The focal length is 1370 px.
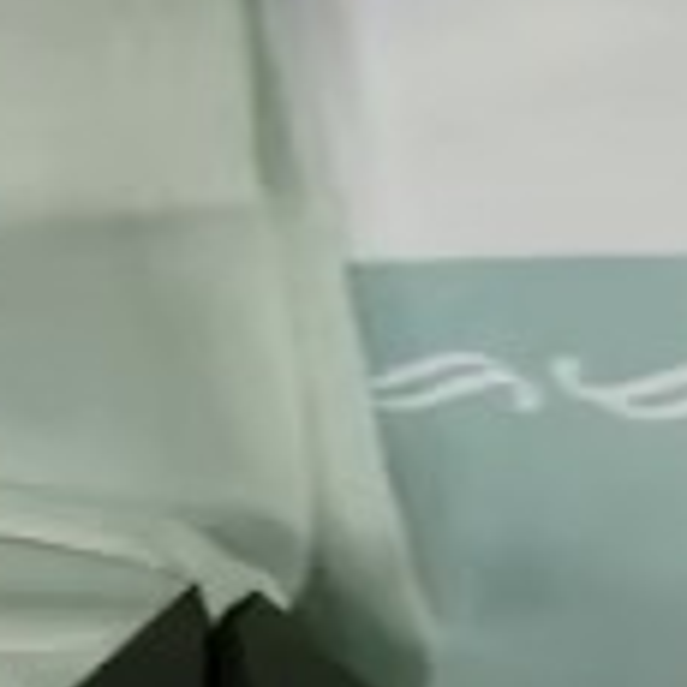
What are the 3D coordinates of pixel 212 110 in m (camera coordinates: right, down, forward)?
(-0.018, -0.032, 0.185)

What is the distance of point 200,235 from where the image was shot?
19.6 cm

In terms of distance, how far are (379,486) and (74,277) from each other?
0.185 ft

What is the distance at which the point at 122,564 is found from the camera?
233 mm

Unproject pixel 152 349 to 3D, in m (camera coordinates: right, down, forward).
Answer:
(-0.029, 0.001, 0.209)

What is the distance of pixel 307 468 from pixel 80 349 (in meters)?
0.04

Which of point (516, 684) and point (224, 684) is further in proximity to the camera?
point (516, 684)

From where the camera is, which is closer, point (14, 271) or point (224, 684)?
point (224, 684)

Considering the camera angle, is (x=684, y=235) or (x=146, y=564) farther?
(x=146, y=564)

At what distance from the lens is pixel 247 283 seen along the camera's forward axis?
198 mm

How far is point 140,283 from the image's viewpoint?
0.668 ft

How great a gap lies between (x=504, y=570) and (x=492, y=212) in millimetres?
60

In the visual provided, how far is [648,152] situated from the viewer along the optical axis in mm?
170

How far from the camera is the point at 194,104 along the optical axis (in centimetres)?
18.5

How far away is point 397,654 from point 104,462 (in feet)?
0.19

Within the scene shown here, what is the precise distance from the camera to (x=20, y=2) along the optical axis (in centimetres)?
18.6

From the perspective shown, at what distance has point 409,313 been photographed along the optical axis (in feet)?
0.63

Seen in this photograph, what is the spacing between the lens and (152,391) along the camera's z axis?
21.3 centimetres

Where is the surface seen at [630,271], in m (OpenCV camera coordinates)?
(0.036, -0.009, 0.178)

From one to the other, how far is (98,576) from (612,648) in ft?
0.28

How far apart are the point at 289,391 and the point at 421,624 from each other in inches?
1.81

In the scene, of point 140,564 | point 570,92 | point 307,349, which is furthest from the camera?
point 140,564

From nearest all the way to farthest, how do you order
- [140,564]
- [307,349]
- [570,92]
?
1. [570,92]
2. [307,349]
3. [140,564]
